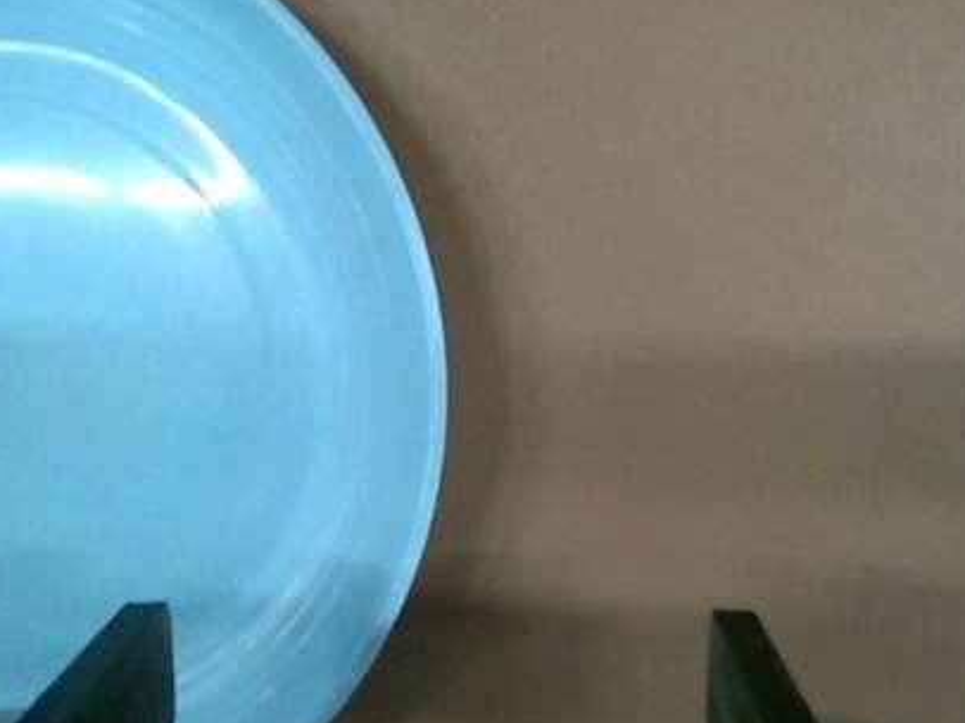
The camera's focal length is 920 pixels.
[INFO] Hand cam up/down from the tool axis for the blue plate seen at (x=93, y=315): up
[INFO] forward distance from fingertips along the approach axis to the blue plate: 1.4 inches
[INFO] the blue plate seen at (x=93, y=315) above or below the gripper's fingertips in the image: above
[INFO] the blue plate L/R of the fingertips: left
